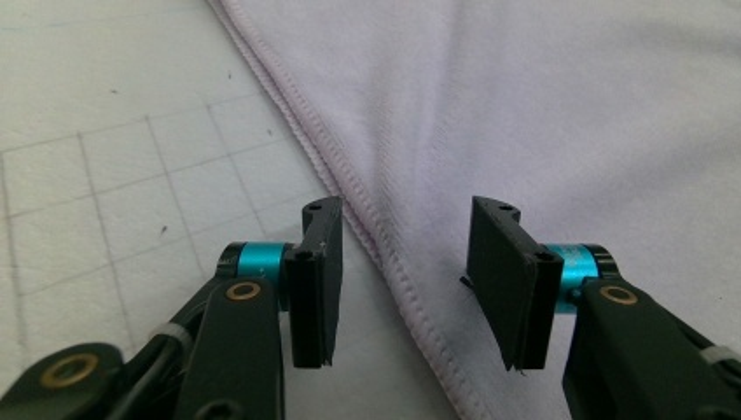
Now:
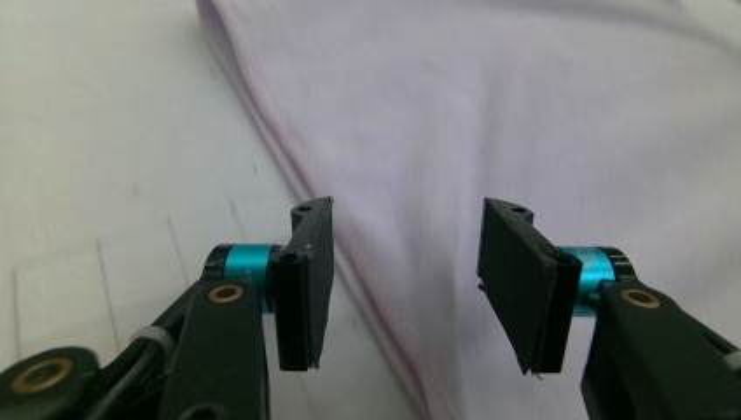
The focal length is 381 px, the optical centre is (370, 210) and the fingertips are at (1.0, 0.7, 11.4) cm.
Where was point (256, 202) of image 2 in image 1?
[230, 102]
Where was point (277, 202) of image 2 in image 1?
[250, 103]
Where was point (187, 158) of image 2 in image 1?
[164, 65]
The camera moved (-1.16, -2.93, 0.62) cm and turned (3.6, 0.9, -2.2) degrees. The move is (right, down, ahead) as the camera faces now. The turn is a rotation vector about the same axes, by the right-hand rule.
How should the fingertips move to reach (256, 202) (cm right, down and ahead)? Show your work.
Same point in image 1: (230, 102)
Lens distortion: small
With the camera's turn undone = (230, 102) rotated by (-3.6, -0.9, 2.2) degrees = (229, 122)
Disparity in y = 122 - 202 = -80 px
Pixels from centre = 122 - 210 = -88 px
Depth = (focal length * move down - pixels from centre * move ahead) / disparity = (381 * (-2.93) - (-88) * 0.62) / (-80) = (-1116.33 - (-54.56)) / (-80) = -1061.77 / (-80) = 13.3 cm
Right of the camera = (x - centre x) * depth / focal length = (256 - 370) * 13.3 / 381 = -4.0 cm
Down from the camera = (y - centre y) * depth / focal length = (202 - 210) * 13.3 / 381 = -0.3 cm
From the fingertips = (right, down, depth) - fingertips = (-4.0, -0.3, 13.3) - (1.0, 0.7, 11.4) = (-5.0, -1.0, 1.9) cm
Between the fingers? no
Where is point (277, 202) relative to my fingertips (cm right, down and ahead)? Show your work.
Same point in image 1: (250, 103)
Lens distortion: small
With the camera's turn undone = (250, 103) rotated by (-3.6, -0.9, 2.2) degrees = (249, 123)
Disparity in y = 123 - 202 = -79 px
Pixels from centre = 123 - 210 = -87 px
Depth = (focal length * move down - pixels from centre * move ahead) / disparity = (381 * (-2.93) - (-87) * 0.62) / (-79) = (-1116.33 - (-53.94)) / (-79) = -1062.39 / (-79) = 13.4 cm
Right of the camera = (x - centre x) * depth / focal length = (277 - 370) * 13.4 / 381 = -3.3 cm
Down from the camera = (y - centre y) * depth / focal length = (202 - 210) * 13.4 / 381 = -0.3 cm
From the fingertips = (right, down, depth) - fingertips = (-3.3, -0.3, 13.4) - (1.0, 0.7, 11.4) = (-4.3, -1.0, 2.0) cm
Between the fingers? no
